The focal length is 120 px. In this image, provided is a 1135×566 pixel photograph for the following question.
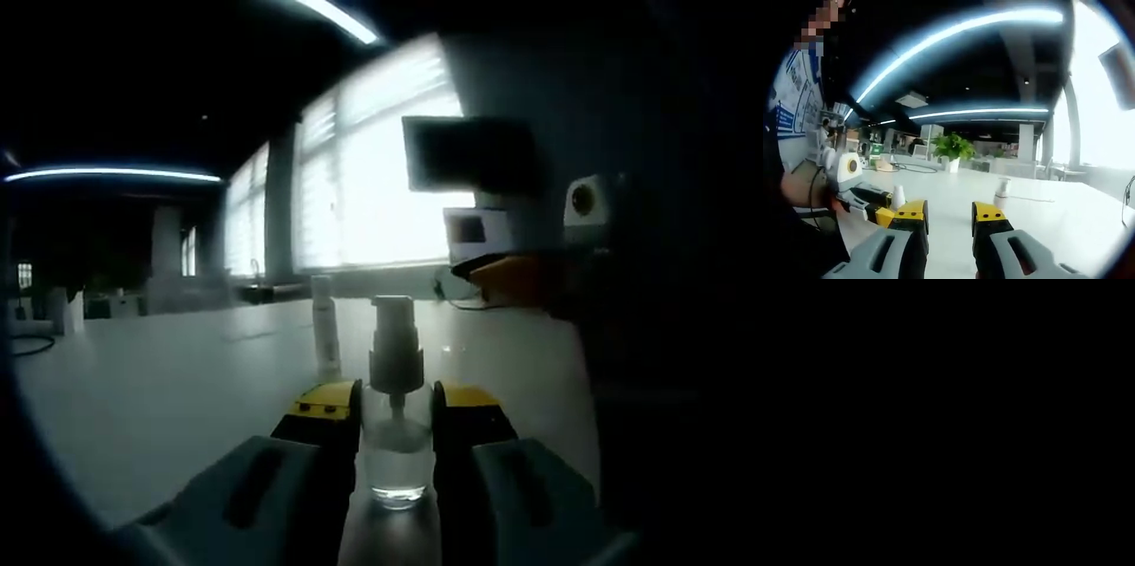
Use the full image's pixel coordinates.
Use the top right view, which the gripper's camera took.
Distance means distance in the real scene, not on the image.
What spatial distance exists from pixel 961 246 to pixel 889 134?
5.913 meters

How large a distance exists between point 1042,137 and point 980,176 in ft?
17.486

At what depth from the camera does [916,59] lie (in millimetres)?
2143

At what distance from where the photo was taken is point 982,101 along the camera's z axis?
3.568 meters

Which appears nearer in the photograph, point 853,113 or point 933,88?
point 933,88

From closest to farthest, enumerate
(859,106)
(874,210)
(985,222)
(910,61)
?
(985,222)
(874,210)
(910,61)
(859,106)

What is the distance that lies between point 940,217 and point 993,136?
17.825 ft

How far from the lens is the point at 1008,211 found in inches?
13.02

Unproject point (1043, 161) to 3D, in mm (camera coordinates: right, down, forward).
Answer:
(3576, 710, 4009)

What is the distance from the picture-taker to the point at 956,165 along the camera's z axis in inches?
40.39

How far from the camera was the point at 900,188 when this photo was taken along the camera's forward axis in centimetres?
16.7

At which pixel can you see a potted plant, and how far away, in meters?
[951,148], 0.937 meters

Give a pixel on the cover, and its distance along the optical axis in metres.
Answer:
(1001, 194), 0.249 metres

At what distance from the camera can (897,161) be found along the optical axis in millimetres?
1125

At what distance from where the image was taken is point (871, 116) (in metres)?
4.887

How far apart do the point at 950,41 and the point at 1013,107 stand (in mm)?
2734

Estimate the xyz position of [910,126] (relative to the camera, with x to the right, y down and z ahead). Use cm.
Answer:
(-204.0, -79.6, 541.0)

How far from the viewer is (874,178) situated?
17.96 inches

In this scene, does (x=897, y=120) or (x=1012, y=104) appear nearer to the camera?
(x=1012, y=104)
